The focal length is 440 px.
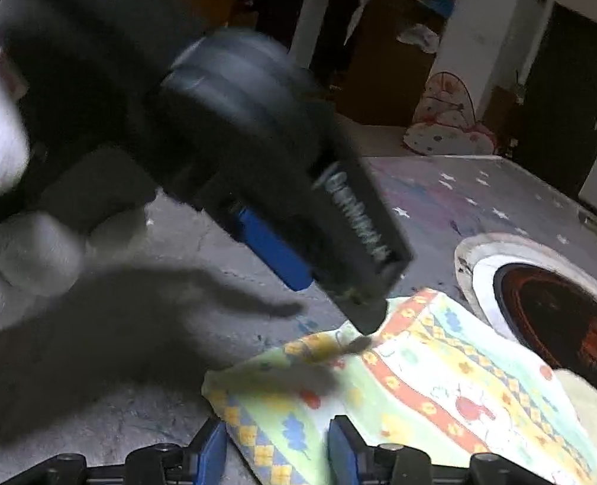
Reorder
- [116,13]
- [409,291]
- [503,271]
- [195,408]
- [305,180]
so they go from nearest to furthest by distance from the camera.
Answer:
[116,13], [305,180], [195,408], [409,291], [503,271]

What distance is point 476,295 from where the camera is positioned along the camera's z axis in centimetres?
33.1

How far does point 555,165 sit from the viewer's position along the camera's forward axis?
13.384 ft

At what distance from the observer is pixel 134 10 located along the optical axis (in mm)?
77

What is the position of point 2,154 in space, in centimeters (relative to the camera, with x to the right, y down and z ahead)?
(-5.9, -2.1, 7.4)

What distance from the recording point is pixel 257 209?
11.8cm

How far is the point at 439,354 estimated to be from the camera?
208mm

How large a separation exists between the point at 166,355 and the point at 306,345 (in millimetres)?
65

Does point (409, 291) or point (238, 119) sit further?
point (409, 291)

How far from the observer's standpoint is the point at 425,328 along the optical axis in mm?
221

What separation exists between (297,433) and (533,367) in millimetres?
143

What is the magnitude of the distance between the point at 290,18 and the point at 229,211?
497.4cm

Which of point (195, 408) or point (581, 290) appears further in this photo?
point (581, 290)

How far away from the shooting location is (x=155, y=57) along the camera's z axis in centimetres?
8.4

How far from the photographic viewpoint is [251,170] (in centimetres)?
10.0

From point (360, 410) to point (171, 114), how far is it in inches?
5.18

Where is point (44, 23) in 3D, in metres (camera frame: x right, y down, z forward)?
(-0.052, -0.050, 0.075)

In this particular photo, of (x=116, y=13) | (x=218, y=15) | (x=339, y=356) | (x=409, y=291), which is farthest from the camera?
(x=218, y=15)

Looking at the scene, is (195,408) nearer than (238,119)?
No

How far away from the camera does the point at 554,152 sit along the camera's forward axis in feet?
13.304

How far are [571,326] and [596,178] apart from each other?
4.570 metres

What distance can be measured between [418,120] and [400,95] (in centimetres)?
27.8

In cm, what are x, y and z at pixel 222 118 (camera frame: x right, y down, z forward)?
(-1.4, -2.5, 8.4)
